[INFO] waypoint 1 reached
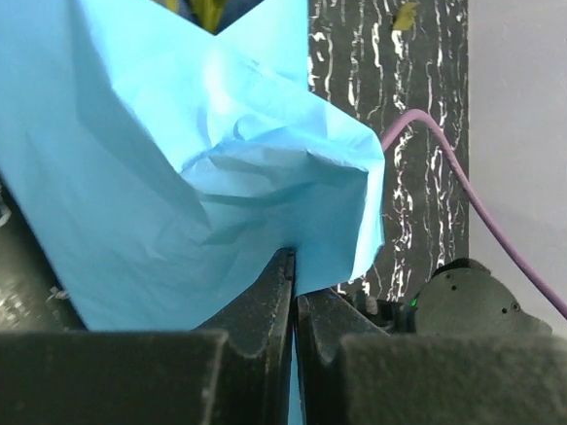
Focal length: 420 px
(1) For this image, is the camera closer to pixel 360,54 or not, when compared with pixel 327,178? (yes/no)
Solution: no
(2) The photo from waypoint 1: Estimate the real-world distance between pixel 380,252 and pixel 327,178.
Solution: 456 millimetres
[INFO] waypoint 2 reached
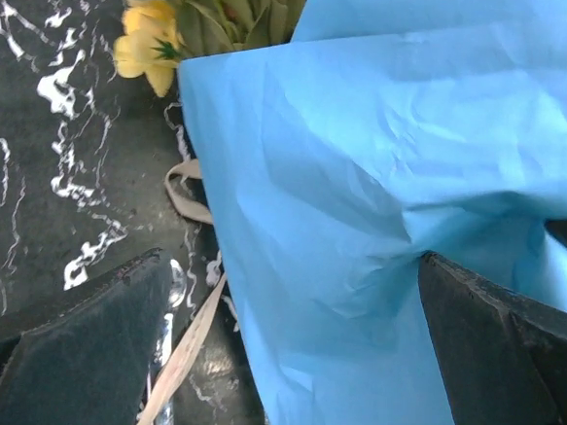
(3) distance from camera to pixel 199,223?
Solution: 360 millimetres
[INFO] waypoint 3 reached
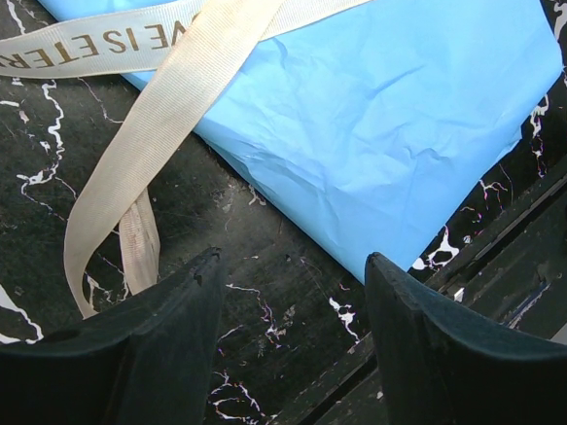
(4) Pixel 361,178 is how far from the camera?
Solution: 203 millimetres
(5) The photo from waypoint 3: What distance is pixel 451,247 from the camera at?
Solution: 303 millimetres
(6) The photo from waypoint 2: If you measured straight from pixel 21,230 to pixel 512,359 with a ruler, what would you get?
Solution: 346 millimetres
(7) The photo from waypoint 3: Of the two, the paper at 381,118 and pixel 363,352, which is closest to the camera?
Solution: the paper at 381,118
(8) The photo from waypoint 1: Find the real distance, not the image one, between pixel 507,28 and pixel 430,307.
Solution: 639 millimetres
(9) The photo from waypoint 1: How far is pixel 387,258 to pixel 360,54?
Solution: 261 millimetres
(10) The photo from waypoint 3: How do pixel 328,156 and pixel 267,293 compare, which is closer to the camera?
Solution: pixel 328,156
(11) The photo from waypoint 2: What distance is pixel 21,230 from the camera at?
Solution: 326 millimetres
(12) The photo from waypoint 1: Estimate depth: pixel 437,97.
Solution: 630 millimetres
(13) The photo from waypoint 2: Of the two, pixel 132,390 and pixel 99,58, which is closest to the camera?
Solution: pixel 132,390
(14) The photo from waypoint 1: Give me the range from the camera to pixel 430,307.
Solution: 202 millimetres
